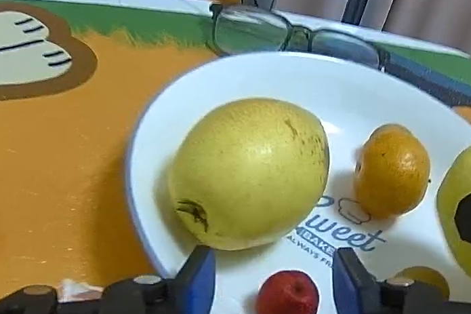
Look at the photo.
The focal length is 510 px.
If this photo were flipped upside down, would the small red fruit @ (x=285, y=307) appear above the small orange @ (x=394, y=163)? yes
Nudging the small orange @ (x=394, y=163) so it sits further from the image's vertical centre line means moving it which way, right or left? right
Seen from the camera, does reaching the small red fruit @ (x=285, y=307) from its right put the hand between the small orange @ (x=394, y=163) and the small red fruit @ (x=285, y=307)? yes
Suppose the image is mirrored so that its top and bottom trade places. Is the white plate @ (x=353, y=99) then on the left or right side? right
